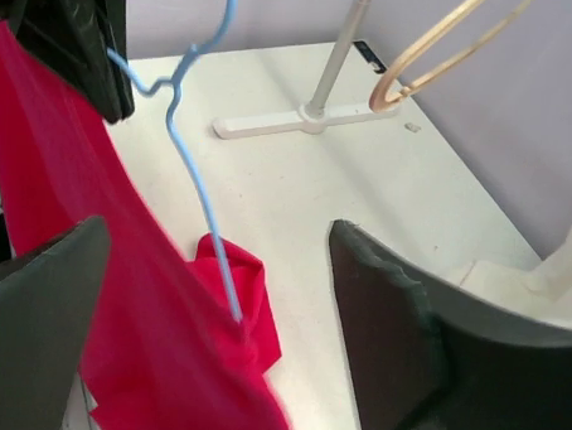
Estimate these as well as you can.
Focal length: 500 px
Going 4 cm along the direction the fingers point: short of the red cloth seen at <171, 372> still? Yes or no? no
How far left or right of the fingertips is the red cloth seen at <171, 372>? left 3.9 cm
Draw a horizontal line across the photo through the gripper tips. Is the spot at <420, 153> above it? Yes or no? yes
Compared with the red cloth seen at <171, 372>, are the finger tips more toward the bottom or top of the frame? top
